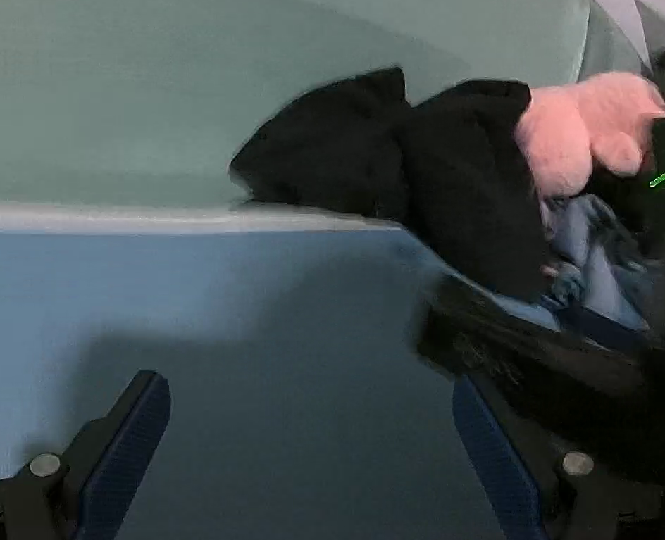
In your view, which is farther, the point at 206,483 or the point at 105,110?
the point at 105,110

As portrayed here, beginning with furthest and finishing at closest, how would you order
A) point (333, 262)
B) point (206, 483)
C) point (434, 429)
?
point (333, 262)
point (434, 429)
point (206, 483)

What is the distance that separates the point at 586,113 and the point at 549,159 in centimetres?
6.6

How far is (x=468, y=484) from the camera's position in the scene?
0.18 meters

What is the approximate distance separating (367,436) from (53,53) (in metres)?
0.28

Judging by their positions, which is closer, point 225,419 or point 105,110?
point 225,419

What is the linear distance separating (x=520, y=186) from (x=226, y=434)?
27.7cm

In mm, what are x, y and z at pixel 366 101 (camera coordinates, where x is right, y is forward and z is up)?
(27, 315, 129)

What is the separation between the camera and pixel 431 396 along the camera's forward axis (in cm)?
22.3

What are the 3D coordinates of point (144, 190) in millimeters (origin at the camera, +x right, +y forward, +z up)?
(-134, 285, 56)

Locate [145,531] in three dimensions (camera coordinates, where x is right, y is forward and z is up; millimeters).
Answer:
(-62, 118, -90)

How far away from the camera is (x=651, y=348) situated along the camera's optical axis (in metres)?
0.09

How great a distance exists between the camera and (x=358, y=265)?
30.2 centimetres

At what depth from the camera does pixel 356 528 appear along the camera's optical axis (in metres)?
0.15

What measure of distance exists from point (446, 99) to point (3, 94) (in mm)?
311

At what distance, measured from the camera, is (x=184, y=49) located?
0.824 feet

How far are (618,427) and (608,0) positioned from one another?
686 millimetres

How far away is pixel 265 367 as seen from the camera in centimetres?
20.0

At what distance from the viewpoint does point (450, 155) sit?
0.993ft

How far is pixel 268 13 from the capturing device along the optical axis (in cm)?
26.5

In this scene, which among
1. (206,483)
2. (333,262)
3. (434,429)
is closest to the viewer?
(206,483)

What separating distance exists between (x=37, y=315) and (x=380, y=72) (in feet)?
0.99
